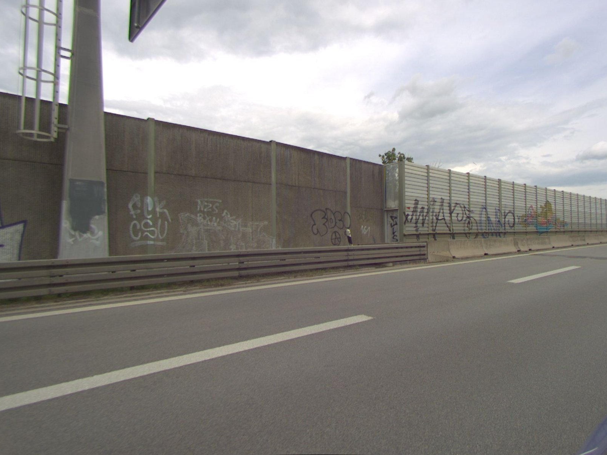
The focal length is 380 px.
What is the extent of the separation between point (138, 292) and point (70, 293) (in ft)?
4.06

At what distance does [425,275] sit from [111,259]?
26.9 ft

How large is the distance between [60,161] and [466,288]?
9.95m

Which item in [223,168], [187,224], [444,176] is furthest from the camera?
[444,176]

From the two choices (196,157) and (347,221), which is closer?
(196,157)

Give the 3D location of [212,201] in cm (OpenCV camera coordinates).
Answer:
(-271, -74, 1142)

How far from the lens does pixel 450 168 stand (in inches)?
741

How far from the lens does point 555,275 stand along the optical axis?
10811mm

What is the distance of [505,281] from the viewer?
970cm

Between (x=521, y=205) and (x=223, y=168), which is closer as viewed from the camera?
(x=223, y=168)

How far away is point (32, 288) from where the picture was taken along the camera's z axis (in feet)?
23.7

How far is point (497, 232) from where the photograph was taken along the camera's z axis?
21.9m

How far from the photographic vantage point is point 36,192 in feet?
28.8

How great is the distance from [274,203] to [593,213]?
118ft

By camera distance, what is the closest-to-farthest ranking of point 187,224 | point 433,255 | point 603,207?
point 187,224 < point 433,255 < point 603,207

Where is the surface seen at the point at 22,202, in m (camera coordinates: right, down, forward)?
(-6.17, -0.53, 8.61)

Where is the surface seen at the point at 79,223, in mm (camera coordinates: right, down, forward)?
(-4991, -82, 8676)

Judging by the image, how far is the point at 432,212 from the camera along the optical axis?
17704 millimetres

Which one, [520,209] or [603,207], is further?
[603,207]

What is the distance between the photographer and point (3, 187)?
332 inches

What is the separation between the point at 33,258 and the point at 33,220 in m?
0.83

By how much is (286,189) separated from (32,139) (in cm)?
716

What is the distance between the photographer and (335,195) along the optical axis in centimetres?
1502
